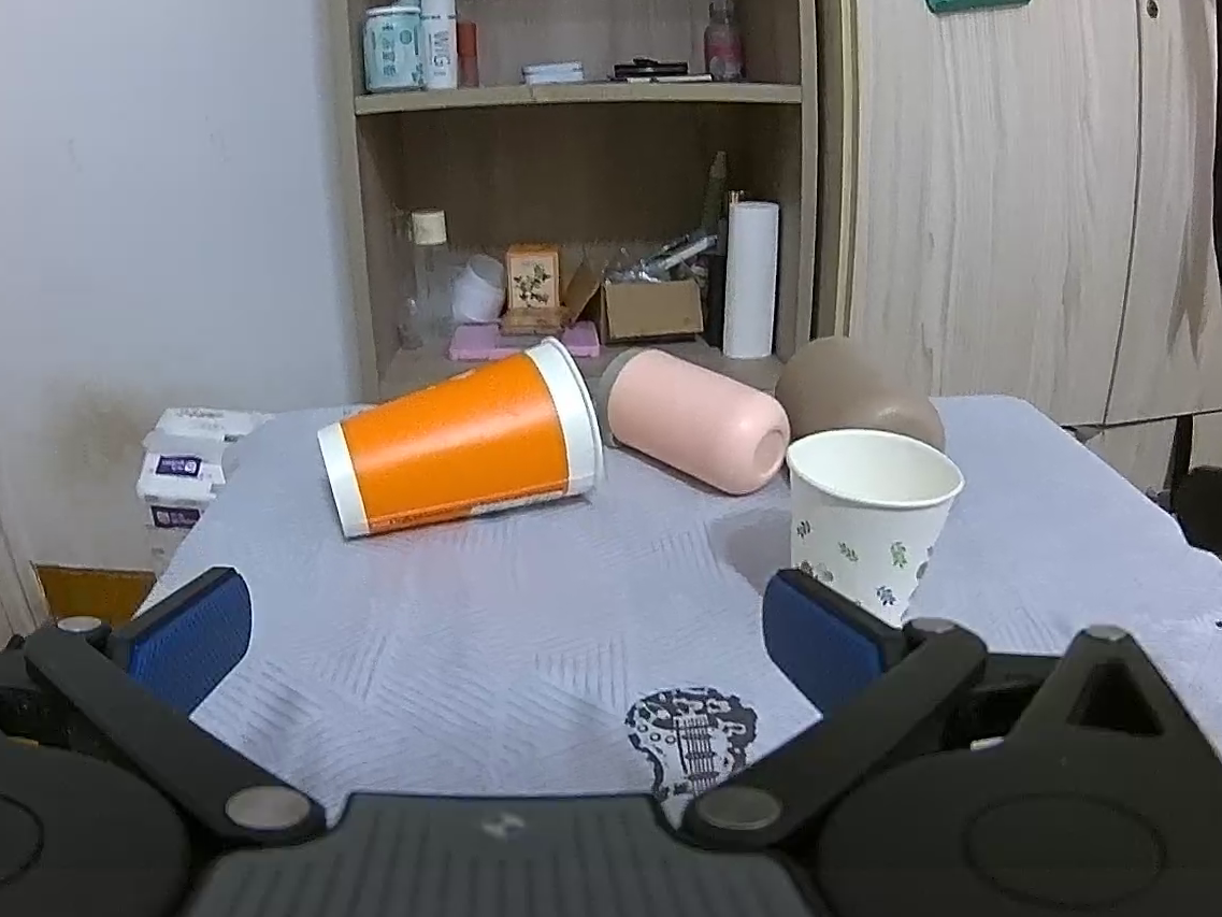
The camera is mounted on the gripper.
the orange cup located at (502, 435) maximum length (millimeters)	138
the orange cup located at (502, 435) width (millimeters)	72
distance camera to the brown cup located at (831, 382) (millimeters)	434
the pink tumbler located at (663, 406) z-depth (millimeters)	464
